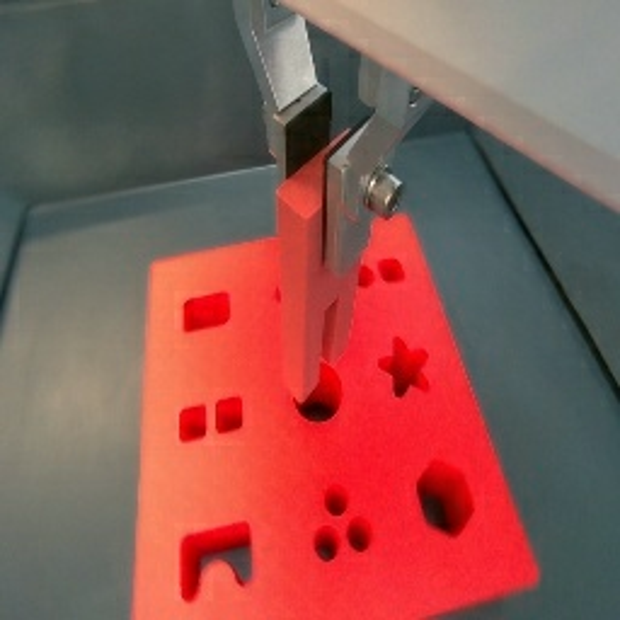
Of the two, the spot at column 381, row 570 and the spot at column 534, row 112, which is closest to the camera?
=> the spot at column 534, row 112
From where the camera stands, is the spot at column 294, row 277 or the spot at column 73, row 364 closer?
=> the spot at column 294, row 277
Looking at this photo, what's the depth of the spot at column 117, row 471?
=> about 11.4 inches
